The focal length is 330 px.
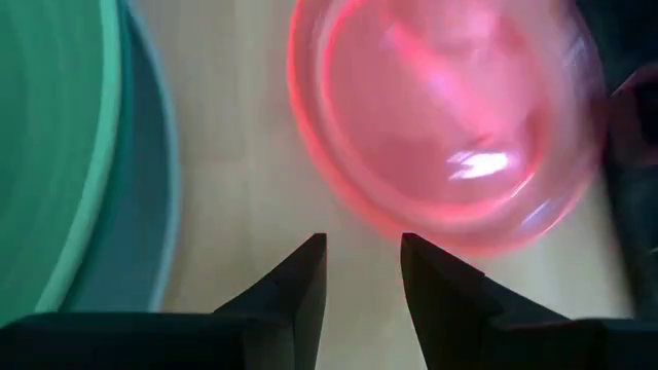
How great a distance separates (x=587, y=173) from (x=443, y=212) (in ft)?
0.318

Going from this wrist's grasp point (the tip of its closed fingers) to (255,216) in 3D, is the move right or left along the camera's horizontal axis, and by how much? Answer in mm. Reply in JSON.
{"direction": "left", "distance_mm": 40}

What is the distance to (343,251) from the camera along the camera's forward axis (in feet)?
0.457

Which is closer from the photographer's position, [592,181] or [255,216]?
[255,216]

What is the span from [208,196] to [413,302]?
0.083 metres

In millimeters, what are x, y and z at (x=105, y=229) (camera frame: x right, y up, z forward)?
(-79, -14, 115)

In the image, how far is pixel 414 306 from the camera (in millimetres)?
92

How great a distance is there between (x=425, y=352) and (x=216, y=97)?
11.7 centimetres

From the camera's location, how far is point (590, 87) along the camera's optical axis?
19.1 centimetres

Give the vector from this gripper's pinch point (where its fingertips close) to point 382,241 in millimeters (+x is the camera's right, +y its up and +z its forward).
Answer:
(12, -4, 36)

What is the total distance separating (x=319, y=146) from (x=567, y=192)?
0.134 metres

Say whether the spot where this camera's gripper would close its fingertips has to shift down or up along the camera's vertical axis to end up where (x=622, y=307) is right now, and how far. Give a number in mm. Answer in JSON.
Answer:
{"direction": "down", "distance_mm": 47}

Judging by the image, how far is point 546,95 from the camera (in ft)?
0.602

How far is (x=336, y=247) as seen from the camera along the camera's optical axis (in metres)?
0.139

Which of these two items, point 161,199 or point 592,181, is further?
point 592,181

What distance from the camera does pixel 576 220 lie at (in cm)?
18.2

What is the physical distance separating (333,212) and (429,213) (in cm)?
4.4

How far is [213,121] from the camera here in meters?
0.132

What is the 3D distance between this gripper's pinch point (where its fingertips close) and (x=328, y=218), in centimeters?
3.3

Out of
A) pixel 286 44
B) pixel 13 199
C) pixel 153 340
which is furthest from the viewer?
pixel 286 44

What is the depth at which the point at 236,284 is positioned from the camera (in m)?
0.125

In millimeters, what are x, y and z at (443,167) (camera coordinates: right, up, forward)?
(53, 10, 157)

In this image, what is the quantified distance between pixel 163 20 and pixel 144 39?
12 millimetres

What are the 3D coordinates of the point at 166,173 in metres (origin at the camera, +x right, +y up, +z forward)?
(-0.062, 0.006, 0.124)

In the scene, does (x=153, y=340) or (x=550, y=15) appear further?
(x=550, y=15)

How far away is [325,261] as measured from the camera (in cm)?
9.1

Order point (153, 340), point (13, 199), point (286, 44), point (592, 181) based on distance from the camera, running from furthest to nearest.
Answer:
point (592, 181) → point (286, 44) → point (13, 199) → point (153, 340)
